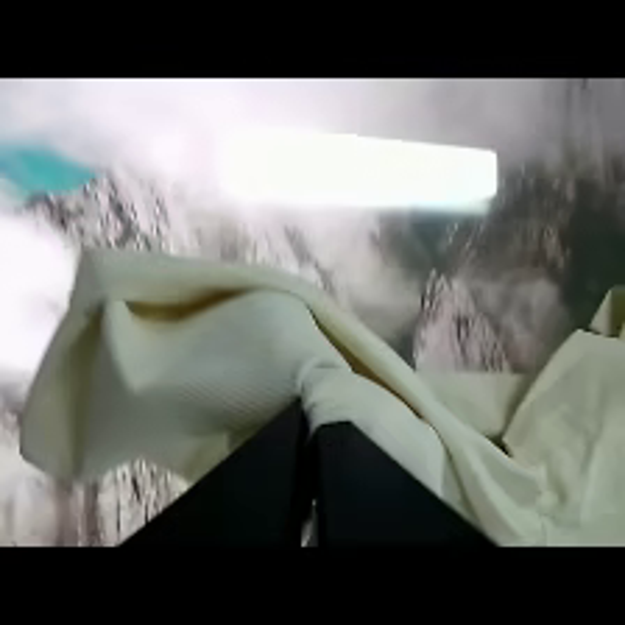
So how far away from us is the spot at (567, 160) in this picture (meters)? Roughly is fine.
0.54 m.
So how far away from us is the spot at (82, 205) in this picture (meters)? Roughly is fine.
0.45 m.
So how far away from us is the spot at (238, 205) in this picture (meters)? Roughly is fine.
0.48 m.
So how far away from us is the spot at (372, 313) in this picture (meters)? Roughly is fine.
0.50 m.
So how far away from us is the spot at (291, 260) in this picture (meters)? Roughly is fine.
0.49 m.
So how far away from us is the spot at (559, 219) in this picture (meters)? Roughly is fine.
0.54 m.
